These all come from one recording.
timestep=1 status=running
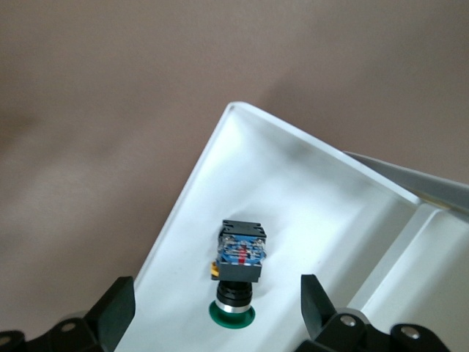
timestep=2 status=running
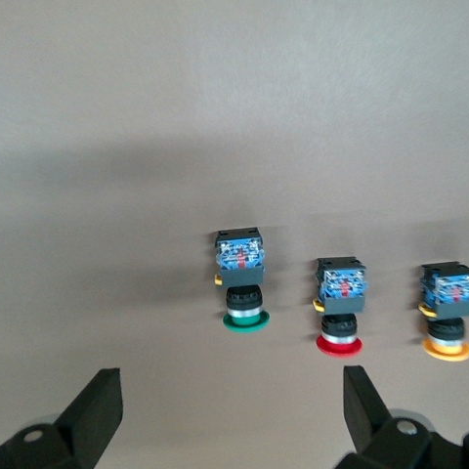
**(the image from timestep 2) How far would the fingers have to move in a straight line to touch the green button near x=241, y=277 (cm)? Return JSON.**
{"result_cm": 12}

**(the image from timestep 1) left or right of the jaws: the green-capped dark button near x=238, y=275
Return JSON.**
{"result": "right"}

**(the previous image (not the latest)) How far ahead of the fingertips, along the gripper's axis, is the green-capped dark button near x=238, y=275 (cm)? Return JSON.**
{"result_cm": 5}

